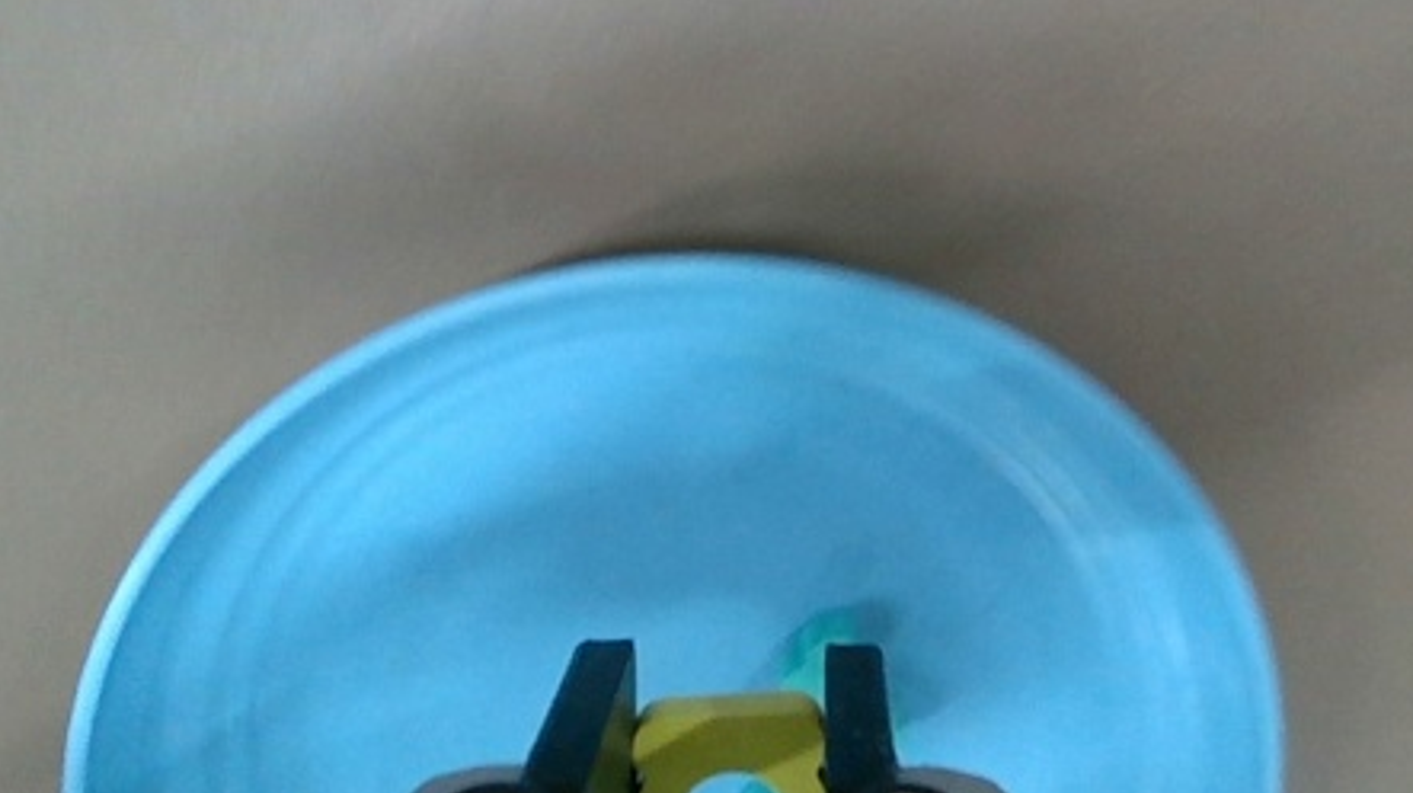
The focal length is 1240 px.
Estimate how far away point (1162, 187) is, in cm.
21.2
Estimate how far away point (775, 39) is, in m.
0.20
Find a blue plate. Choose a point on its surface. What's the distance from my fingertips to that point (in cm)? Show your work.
Where the fingertips would meet: at (724, 712), depth: about 16.4 cm
Blue plate: at (724, 462), depth: about 21.0 cm
Forward = object depth - fingertip depth = 21.0 - 16.4 = 4.6 cm
Right of the fingertips: about -0.3 cm
Down from the fingertips: about -2.5 cm
Straight-line distance = sqrt(forward^2 + right^2 + down^2) = sqrt(4.6^2 + (-0.3)^2 + (-2.5)^2) = 5.2 cm
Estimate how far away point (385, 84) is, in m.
0.20
